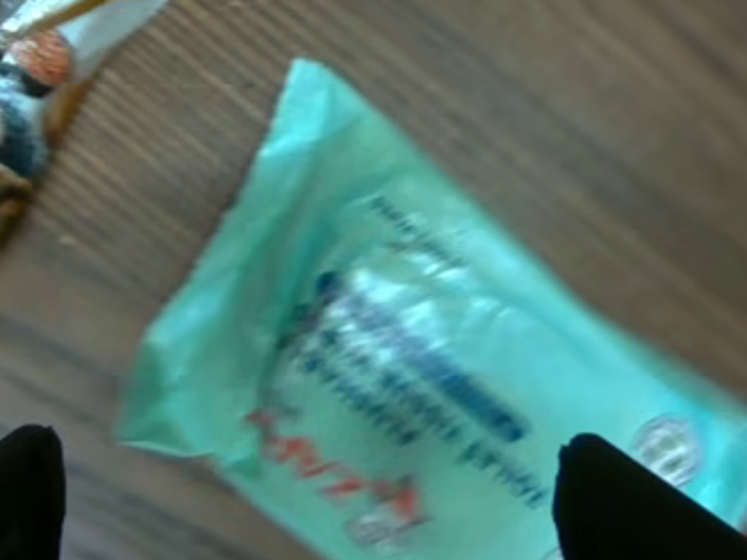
To align with the stationary gripper, must the teal packet move right? Return a boolean.

false

If the gripper moves 70 mm straight forward, do its fingertips undershoot the position level with the teal packet? Return a boolean.

false

